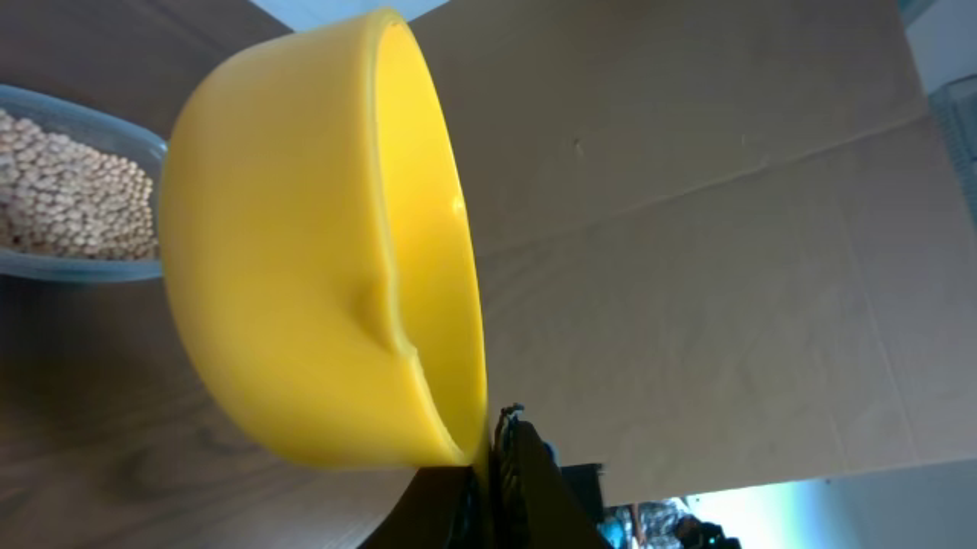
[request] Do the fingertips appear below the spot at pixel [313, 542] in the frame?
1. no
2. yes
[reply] 1
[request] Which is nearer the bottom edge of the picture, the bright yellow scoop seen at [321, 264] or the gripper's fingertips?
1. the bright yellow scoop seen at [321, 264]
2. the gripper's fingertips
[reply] 2
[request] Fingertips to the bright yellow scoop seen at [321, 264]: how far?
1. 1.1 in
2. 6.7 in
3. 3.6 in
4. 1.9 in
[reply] 4
